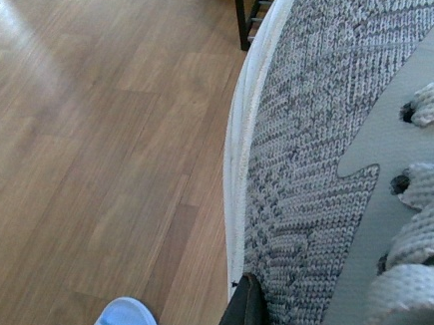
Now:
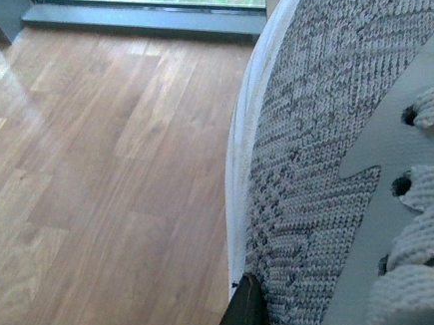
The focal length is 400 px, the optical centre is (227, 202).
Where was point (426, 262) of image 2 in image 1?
on the gripper
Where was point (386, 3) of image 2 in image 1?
moved
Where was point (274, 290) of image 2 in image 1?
on the gripper
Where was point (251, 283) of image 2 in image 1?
on the gripper
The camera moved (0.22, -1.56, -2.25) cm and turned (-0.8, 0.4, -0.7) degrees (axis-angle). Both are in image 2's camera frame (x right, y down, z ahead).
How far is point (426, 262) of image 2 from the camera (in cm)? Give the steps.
Match in image 1: it moves with the camera, so can't triangulate
Depth by eye: about 6.2 cm
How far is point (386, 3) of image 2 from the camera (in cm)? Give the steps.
Match in image 1: it moved, so can't triangulate
Depth by eye: about 9.0 cm
